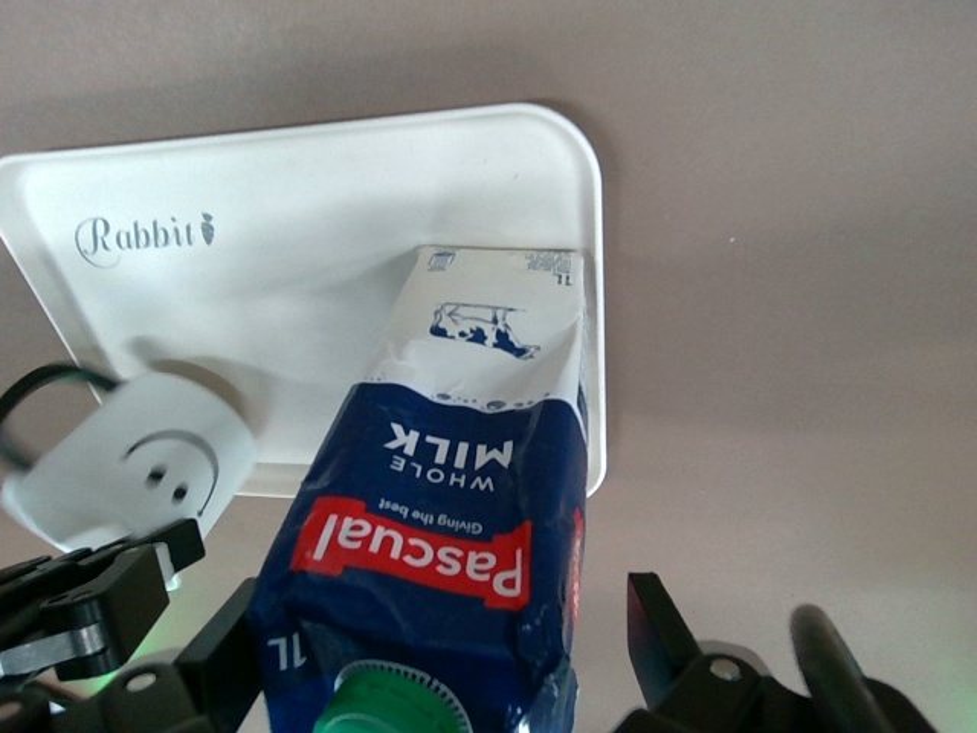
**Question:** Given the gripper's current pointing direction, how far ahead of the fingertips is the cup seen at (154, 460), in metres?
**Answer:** The forward distance from the fingertips along the gripper's axis to the cup seen at (154, 460) is 0.142 metres.

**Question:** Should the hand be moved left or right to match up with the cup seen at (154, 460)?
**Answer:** For alignment with the cup seen at (154, 460), the direction of travel is left.

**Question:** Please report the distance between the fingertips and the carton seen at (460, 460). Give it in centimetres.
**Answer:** The gap between the jaw tips and the carton seen at (460, 460) is about 3.5 centimetres.

